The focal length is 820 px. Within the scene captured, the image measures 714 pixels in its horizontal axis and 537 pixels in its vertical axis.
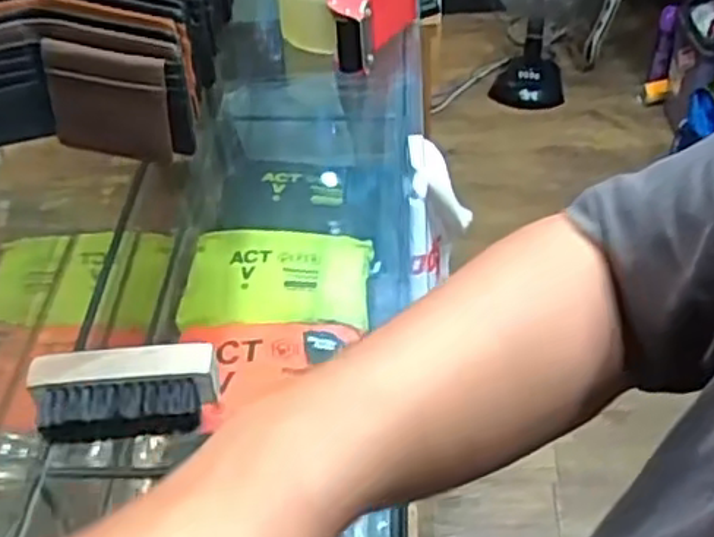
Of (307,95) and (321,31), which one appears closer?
(321,31)

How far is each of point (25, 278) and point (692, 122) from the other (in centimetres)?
176.5

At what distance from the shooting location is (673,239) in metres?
0.370

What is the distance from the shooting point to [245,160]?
154.8cm

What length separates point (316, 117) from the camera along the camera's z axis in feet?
5.019

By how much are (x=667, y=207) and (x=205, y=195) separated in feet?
4.186

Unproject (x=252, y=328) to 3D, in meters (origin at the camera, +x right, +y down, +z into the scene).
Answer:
(-0.162, 0.093, 1.276)

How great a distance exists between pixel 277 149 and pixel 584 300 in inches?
47.93

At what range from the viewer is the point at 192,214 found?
5.245 feet

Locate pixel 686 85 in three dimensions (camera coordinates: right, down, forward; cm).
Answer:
(105.9, -58.7, 260.7)

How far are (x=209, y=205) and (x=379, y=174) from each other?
336mm

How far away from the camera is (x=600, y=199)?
0.418 m

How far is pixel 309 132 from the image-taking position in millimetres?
1547

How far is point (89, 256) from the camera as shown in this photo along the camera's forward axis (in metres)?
1.399

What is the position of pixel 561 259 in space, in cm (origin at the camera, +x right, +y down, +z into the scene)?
(10.1, -0.4, 40.3)

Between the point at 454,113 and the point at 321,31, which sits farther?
the point at 454,113

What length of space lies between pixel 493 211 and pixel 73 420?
2.124 m

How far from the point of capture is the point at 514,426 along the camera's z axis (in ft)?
1.266

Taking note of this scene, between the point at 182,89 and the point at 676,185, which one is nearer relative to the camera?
the point at 676,185

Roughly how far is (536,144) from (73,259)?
1744mm

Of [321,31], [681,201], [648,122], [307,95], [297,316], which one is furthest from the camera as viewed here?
[648,122]

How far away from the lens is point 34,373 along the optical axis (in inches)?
17.59

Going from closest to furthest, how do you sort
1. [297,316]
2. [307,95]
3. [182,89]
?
[182,89] < [297,316] < [307,95]
